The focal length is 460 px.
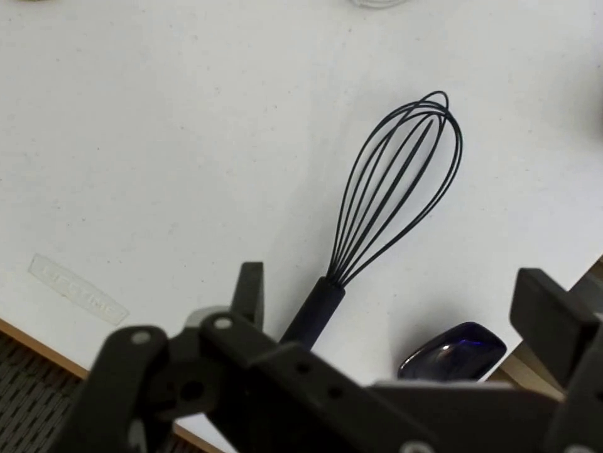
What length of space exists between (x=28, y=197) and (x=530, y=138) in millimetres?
357

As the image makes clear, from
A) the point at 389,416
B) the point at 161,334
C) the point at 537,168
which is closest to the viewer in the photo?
the point at 389,416

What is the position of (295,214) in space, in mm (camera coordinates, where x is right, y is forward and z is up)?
(-4, 335, 8)

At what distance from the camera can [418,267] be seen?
1.147ft

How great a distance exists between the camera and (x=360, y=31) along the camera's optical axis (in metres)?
0.307

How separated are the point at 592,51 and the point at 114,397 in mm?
367

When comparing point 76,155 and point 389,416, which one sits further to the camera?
point 76,155

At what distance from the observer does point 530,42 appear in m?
0.316

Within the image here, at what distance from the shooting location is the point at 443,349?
0.344 m

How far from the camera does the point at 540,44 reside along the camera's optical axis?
1.038 ft

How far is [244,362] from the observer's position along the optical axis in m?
0.096

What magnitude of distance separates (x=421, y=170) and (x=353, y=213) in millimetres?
57

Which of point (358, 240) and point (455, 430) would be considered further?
point (358, 240)

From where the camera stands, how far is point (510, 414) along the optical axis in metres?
0.087

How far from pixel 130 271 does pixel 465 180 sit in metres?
0.254

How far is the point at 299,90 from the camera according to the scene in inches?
12.36

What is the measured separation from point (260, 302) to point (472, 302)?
27.2 cm

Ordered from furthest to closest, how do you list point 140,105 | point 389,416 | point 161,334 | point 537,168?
point 537,168, point 140,105, point 161,334, point 389,416

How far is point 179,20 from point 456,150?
206 mm

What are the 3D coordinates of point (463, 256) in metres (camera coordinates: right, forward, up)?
(0.123, 0.350, -0.023)

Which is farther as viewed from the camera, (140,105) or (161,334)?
(140,105)

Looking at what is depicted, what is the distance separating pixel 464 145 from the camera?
1.082 ft

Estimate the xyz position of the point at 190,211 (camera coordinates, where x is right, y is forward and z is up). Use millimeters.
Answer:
(-80, 330, 11)
